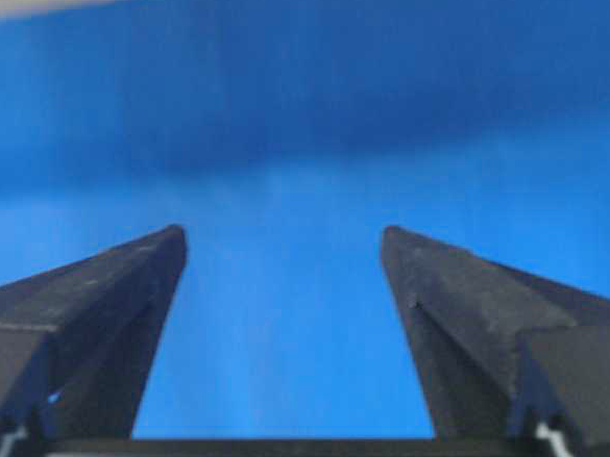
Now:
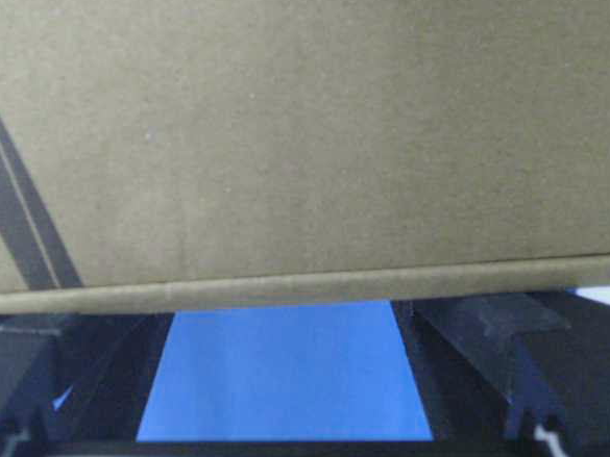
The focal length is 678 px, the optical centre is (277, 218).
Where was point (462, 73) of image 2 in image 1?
out of view
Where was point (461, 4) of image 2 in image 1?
out of view
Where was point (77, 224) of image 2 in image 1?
out of view
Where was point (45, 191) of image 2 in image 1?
out of view
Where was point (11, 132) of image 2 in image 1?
out of view
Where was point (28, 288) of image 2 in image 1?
out of view
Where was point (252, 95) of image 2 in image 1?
out of view
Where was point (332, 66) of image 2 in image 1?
out of view
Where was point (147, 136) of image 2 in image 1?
out of view
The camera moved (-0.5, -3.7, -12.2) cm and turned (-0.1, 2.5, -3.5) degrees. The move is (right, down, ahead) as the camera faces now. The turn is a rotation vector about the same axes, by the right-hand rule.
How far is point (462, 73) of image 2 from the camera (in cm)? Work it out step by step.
Same point in image 1: out of view, so can't triangulate
Estimated depth ≈ 8.8 cm
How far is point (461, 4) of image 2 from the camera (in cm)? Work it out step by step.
Same point in image 1: out of view, so can't triangulate
Estimated depth ≈ 8.4 cm
